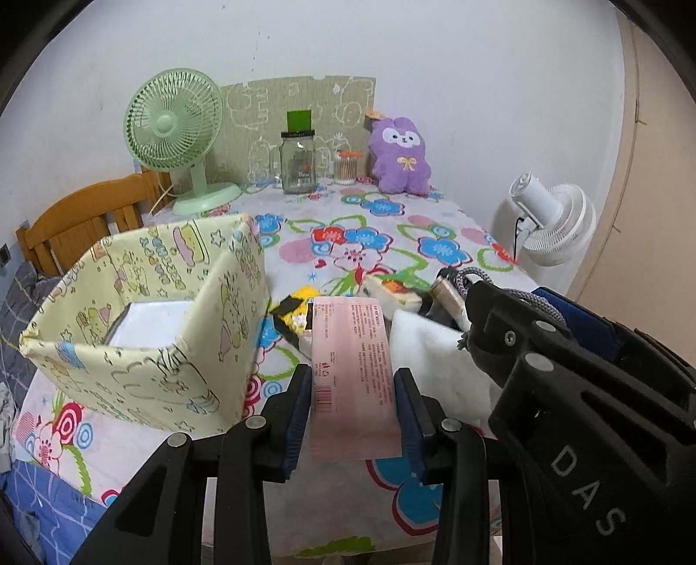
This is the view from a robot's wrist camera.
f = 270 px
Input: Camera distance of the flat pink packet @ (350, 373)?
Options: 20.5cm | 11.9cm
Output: 11.9cm
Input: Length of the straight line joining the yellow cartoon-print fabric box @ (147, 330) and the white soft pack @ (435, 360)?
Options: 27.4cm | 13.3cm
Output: 27.4cm
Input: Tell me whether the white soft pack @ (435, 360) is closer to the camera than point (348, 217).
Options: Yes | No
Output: Yes
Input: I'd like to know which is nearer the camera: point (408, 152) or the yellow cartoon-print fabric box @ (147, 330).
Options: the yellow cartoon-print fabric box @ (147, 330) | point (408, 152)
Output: the yellow cartoon-print fabric box @ (147, 330)
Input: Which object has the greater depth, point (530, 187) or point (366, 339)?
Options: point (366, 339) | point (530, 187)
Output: point (530, 187)
